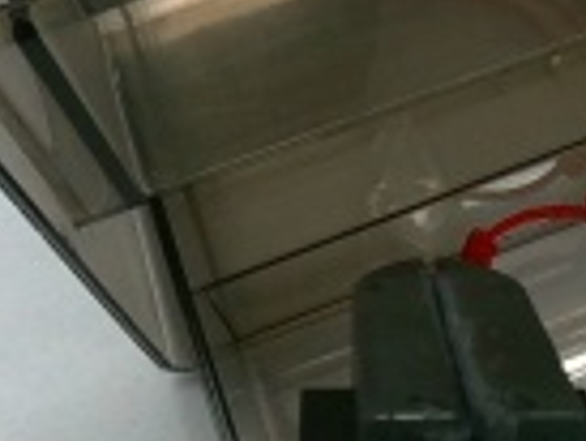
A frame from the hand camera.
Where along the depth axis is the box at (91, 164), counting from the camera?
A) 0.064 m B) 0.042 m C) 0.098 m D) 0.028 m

C) 0.098 m

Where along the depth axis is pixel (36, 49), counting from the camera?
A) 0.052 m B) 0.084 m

B) 0.084 m

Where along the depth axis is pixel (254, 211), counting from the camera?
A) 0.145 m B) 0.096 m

A) 0.145 m

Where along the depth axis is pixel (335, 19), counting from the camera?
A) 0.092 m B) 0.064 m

A) 0.092 m

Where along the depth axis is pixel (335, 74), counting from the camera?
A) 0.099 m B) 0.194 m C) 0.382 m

A) 0.099 m

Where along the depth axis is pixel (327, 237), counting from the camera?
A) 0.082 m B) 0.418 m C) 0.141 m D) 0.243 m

C) 0.141 m

